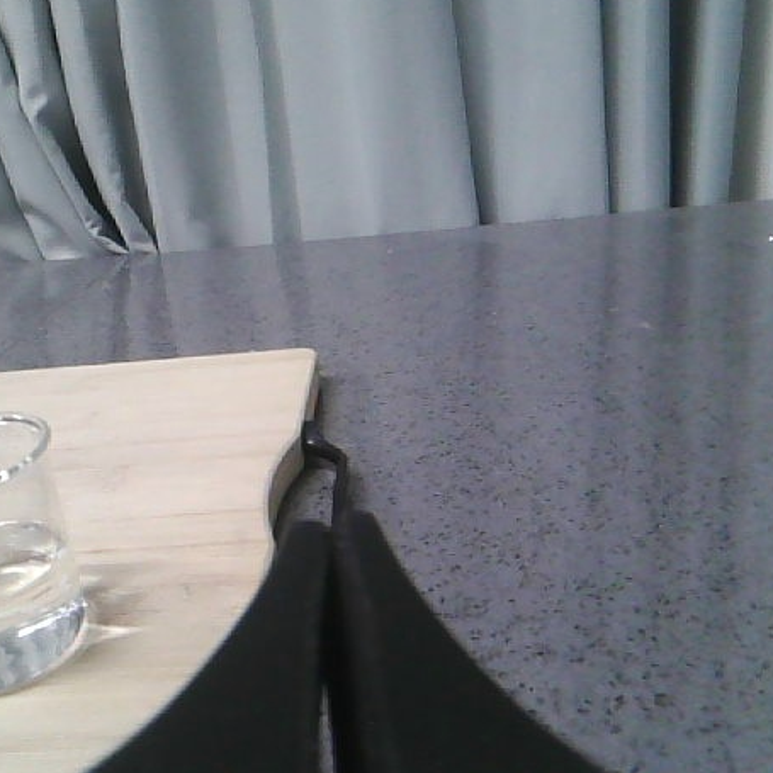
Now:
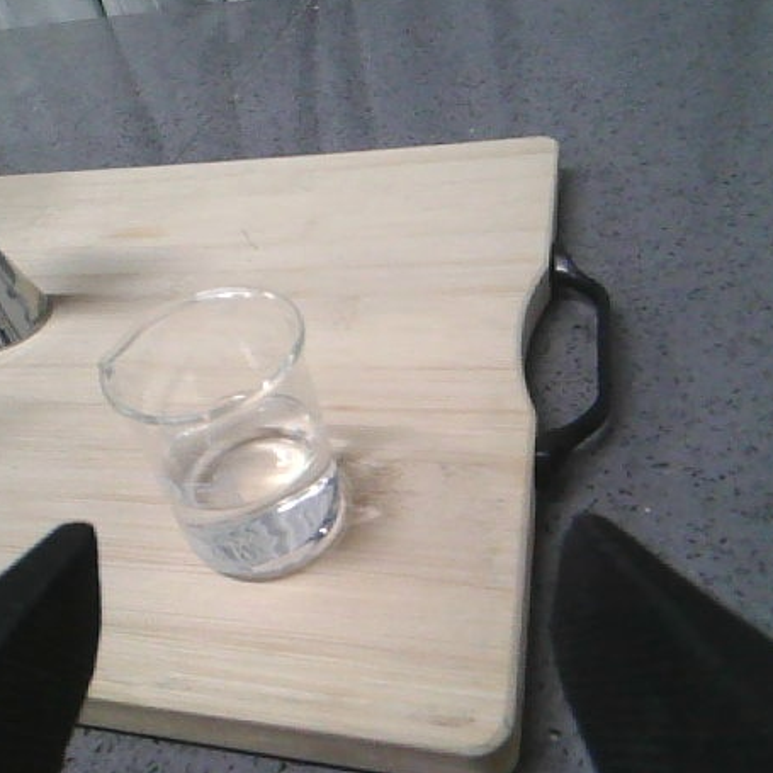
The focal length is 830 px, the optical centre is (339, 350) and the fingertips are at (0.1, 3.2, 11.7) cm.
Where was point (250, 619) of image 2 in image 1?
out of view
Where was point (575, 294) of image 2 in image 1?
[324, 463]
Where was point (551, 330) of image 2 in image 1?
[302, 491]
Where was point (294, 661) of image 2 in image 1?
[16, 759]
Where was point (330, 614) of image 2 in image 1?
[59, 715]
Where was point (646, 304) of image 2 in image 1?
[381, 469]
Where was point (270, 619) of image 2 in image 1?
out of view
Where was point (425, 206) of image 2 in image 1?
[198, 397]
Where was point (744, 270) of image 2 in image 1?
[460, 442]
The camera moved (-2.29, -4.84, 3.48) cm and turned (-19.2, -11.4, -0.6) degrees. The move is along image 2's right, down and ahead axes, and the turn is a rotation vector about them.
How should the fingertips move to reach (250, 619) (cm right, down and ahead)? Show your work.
Same point in image 1: out of view, so can't triangulate
Depth by eye ≈ 20.4 cm
Right of the camera = (x - centre x) · depth / focal length = (250 - 339) · 20.4 / 830 = -2.2 cm
Down from the camera = (y - centre y) · depth / focal length = (619 - 350) · 20.4 / 830 = 6.6 cm
Offset = (right, down, depth) - fingertips = (-2.2, 6.6, 20.4) - (0.1, 3.2, 11.7) = (-2.3, 3.4, 8.7) cm
Would closing now pinch that exact spot? no
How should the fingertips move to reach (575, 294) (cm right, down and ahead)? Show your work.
Same point in image 1: (324, 463)
Lens distortion: small
Without the rotation = (324, 463) rotated by (19.2, 11.4, 0.6) degrees = (493, 181)
Shift in y = 181 - 294 = -113 px
Pixels from centre = 181 - 350 = -169 px
Depth = (focal length · move down - pixels from centre · move ahead) / shift = (830 · (-4.84) - (-169) · 3.48) / (-113) = (-4017.2 - (-588.12)) / (-113) = -3429.08 / (-113) = 30.3 cm
Right of the camera = (x - centre x) · depth / focal length = (575 - 339) · 30.3 / 830 = 8.6 cm
Down from the camera = (y - centre y) · depth / focal length = (294 - 350) · 30.3 / 830 = -2.0 cm
Offset = (right, down, depth) - fingertips = (8.6, -2.0, 30.3) - (0.1, 3.2, 11.7) = (8.5, -5.2, 18.6) cm
Would closing now pinch that exact spot? no
